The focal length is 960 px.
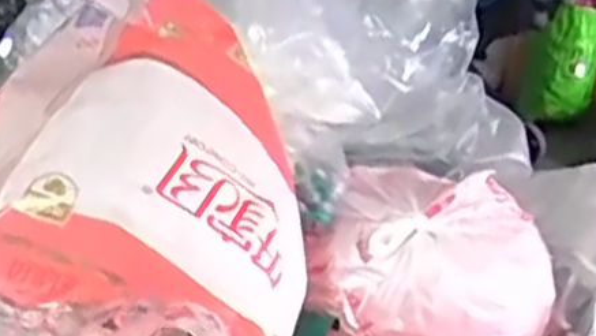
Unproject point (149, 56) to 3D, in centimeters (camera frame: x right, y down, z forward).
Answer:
(-10.8, -8.1, 70.6)

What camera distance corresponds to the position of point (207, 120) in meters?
0.68

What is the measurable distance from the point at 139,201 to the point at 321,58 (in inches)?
18.73

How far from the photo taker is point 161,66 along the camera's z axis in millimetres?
697

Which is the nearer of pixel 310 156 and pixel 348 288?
pixel 348 288

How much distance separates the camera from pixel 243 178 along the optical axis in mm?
673

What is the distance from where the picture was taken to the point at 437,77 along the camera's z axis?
110.5 centimetres

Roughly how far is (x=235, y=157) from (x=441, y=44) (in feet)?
1.55

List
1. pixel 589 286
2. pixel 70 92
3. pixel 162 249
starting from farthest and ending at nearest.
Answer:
pixel 589 286
pixel 70 92
pixel 162 249

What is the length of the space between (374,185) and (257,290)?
0.30 m

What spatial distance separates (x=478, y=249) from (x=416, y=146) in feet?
1.05

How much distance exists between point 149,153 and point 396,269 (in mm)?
239

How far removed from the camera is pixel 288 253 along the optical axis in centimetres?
68.5

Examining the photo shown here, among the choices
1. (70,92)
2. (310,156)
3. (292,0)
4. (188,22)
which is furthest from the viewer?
(292,0)

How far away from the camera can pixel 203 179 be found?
650 millimetres

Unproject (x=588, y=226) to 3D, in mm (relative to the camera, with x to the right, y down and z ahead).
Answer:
(270, 54, 887)

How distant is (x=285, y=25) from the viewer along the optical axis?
1.08 metres

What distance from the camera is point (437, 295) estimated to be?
76.2 cm

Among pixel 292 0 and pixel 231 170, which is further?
pixel 292 0

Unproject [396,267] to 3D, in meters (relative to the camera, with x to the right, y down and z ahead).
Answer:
(0.080, 0.080, 0.776)

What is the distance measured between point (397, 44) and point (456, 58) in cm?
7.0

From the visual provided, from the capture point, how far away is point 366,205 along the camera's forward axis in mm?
874
